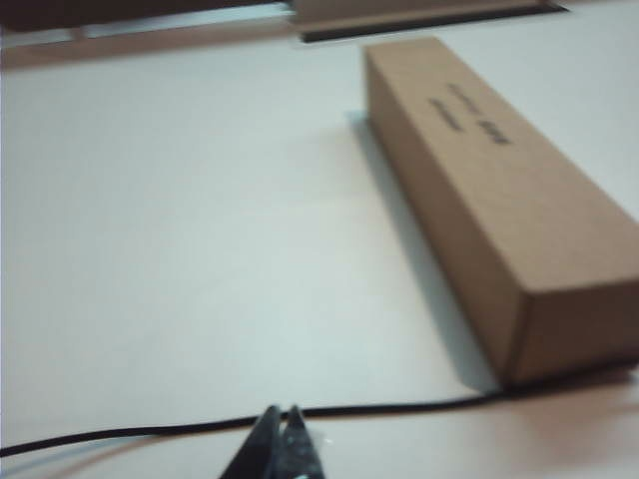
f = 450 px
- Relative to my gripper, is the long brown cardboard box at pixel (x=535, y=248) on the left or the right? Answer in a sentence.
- The long brown cardboard box at pixel (x=535, y=248) is positioned to the gripper's right.
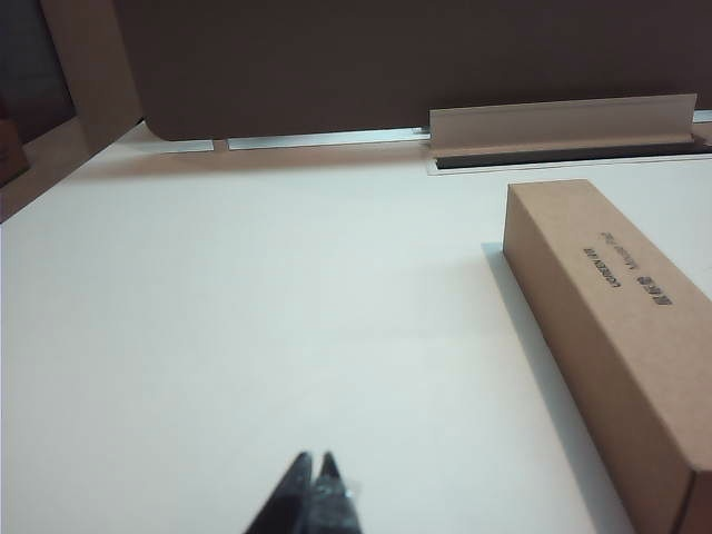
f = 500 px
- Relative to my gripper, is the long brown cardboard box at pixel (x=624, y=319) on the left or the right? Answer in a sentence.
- The long brown cardboard box at pixel (x=624, y=319) is positioned to the gripper's right.
